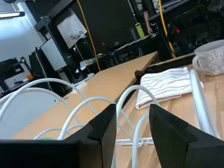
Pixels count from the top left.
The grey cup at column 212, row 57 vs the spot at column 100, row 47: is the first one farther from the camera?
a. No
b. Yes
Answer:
a
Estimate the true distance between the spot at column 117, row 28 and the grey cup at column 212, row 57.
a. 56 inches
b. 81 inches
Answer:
b
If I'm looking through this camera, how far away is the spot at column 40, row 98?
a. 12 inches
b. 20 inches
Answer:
a
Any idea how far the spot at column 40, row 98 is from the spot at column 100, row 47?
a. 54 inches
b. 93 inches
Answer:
b
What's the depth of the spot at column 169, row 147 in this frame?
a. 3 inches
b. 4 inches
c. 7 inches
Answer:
a
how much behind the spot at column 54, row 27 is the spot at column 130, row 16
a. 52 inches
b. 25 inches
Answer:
b
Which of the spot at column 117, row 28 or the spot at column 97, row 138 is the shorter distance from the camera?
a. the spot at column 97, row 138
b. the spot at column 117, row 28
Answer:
a
